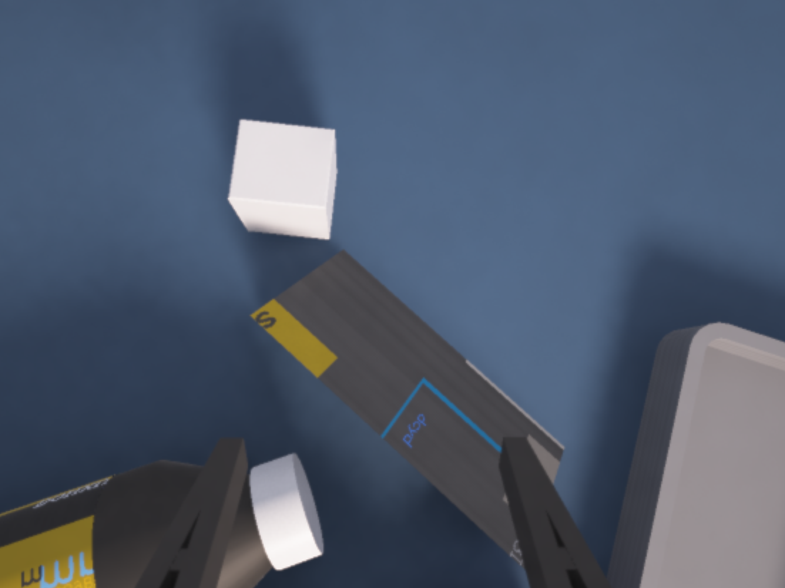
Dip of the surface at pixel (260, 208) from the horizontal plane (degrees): 89
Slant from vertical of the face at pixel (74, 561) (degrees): 70
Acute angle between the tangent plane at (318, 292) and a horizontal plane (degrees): 41
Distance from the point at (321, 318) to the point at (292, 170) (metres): 0.049
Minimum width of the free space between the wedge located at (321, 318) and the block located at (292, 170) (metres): 0.006
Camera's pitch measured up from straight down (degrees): 11
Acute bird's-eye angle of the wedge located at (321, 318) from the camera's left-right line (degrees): 42
